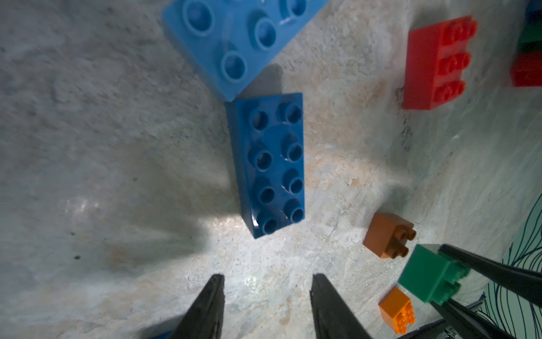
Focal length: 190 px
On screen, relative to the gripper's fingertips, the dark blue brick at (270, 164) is higher.
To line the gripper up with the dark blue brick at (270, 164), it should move 0.1 cm to the right and 5.3 cm up.
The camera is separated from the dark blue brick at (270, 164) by 8.4 cm.
